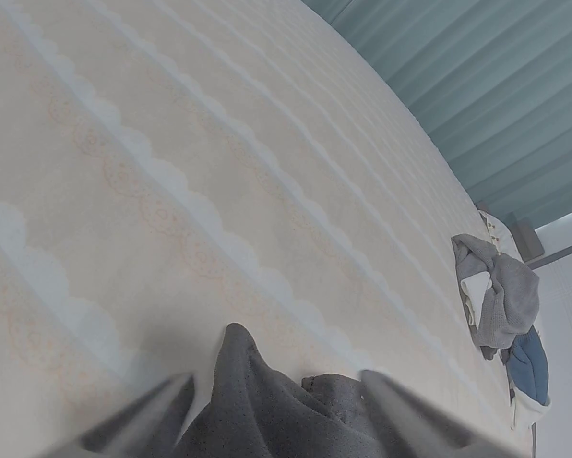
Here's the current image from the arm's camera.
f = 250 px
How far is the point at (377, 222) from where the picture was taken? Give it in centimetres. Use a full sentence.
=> Along the camera's viewing axis, the point at (377, 222) is 25.4 centimetres out.
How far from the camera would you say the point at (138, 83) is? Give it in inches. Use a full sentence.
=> Looking through the camera, the point at (138, 83) is about 5.6 inches away.
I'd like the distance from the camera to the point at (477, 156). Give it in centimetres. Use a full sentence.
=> The point at (477, 156) has a depth from the camera of 118.2 centimetres.
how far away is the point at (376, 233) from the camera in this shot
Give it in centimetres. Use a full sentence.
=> Relative to the camera, the point at (376, 233) sits at a depth of 24.2 centimetres.
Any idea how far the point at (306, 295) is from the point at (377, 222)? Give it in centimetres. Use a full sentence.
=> The point at (306, 295) and the point at (377, 222) are 14.1 centimetres apart.
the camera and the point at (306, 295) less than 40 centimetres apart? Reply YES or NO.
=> YES
